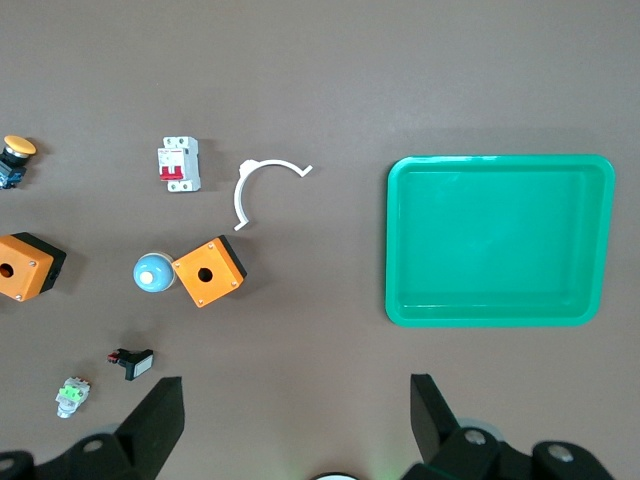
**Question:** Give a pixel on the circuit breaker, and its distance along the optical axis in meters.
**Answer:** [178, 165], 0.534 meters

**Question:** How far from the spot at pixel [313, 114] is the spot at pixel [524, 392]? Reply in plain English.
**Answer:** Roughly 0.577 meters in a straight line.

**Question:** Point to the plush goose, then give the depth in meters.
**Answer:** I can't find the plush goose in this picture.

